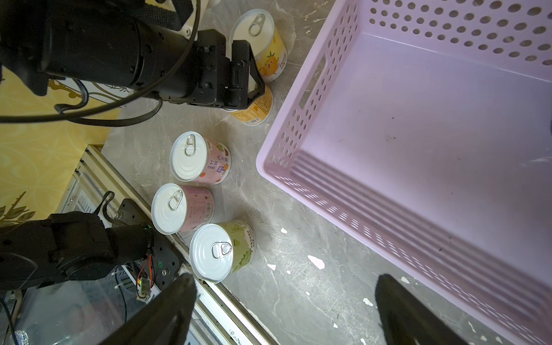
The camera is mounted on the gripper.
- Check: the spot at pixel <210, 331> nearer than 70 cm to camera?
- yes
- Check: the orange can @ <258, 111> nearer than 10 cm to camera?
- no
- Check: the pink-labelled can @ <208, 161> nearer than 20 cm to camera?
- no
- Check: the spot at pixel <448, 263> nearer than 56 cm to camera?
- yes
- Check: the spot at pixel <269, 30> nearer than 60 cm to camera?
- yes
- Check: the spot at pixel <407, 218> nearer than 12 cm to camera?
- no
